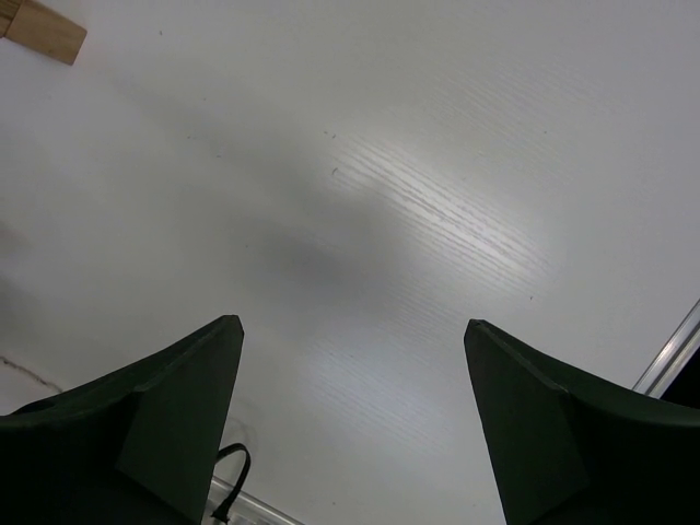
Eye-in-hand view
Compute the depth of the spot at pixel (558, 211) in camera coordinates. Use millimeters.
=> 335
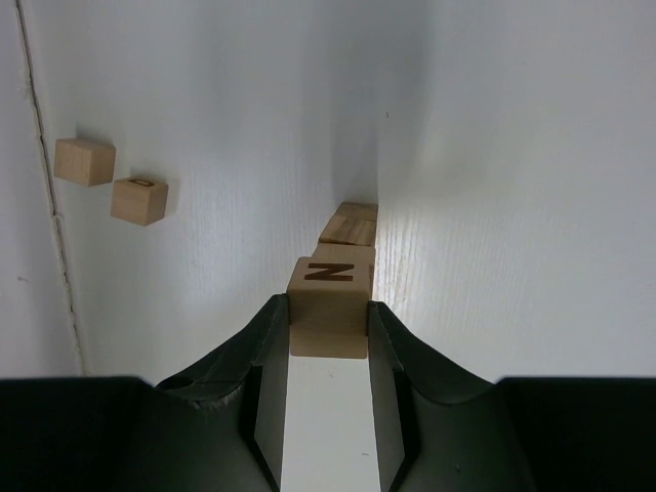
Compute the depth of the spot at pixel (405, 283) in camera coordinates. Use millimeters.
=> 336
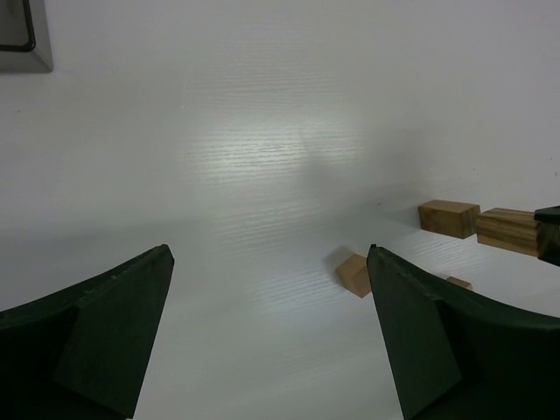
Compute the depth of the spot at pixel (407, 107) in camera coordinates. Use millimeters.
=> 379
